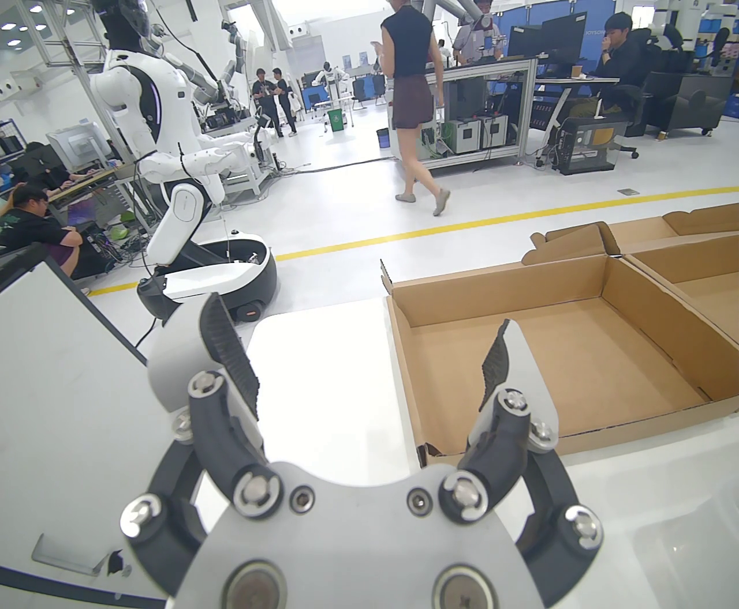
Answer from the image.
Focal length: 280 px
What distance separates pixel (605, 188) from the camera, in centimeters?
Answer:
approximately 210.0 centimeters
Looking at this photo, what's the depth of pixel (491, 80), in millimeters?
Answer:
approximately 2908 millimeters
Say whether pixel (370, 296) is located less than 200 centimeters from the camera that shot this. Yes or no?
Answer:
yes
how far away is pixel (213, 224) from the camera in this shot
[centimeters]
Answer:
approximately 295.9 centimeters
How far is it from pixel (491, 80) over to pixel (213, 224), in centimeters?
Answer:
approximately 345.4 centimeters
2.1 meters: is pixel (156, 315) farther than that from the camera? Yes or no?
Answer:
no
